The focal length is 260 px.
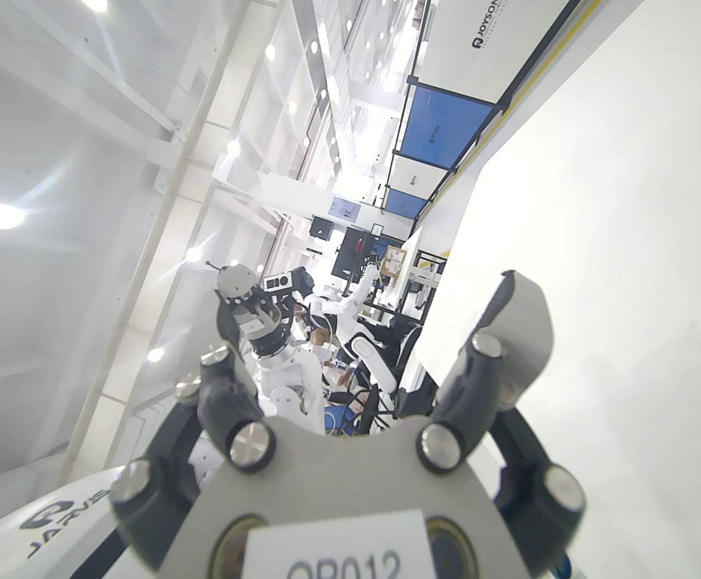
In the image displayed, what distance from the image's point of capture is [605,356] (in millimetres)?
205

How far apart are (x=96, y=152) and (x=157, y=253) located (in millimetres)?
1989

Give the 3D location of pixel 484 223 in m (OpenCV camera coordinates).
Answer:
(0.291, -0.116, 0.556)

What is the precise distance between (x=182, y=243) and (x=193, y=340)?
8.110ft

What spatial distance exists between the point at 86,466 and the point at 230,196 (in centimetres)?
643.4

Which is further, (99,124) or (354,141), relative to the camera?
(354,141)

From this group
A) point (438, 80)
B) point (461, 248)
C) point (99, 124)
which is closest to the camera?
point (461, 248)

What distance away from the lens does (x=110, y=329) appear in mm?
4731

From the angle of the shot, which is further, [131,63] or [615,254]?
[131,63]

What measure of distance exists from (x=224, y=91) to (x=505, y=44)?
5508 millimetres

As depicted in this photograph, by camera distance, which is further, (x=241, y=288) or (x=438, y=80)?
(x=438, y=80)

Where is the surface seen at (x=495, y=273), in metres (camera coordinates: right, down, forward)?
(0.246, -0.003, 0.431)

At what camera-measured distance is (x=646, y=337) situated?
181mm

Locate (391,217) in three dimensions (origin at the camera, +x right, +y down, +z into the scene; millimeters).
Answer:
(871, -1325, 5751)

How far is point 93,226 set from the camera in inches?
153.81

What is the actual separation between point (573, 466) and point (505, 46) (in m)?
3.06

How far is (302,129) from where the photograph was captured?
7020 mm

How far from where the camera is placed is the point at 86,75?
129.21 inches

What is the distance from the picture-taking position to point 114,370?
495.7cm

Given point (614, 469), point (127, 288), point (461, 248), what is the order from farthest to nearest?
point (127, 288) > point (461, 248) > point (614, 469)

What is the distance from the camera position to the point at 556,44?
6.532ft

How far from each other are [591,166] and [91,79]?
5609mm

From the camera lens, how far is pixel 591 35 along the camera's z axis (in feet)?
5.10
